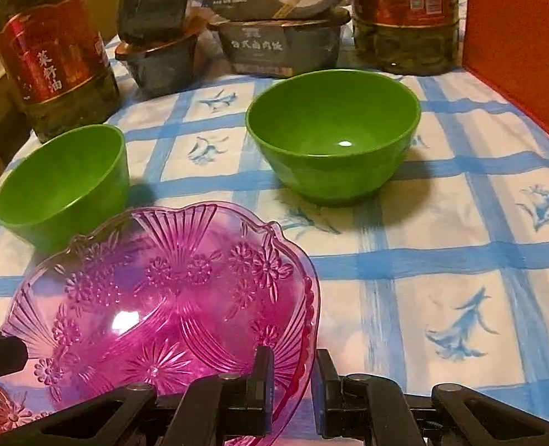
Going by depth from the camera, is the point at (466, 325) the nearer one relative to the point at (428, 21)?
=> yep
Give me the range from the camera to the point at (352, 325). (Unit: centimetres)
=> approx. 27.8 centimeters
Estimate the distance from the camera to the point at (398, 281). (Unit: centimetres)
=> approx. 29.6 centimeters
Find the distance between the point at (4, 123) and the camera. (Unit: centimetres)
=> approx. 182.7 centimeters
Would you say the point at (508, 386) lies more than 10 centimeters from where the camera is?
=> yep
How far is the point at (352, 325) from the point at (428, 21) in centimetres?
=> approx. 41.4 centimeters
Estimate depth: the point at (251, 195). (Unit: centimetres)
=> approx. 39.1 centimeters
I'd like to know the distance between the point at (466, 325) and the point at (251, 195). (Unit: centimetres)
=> approx. 22.4 centimeters
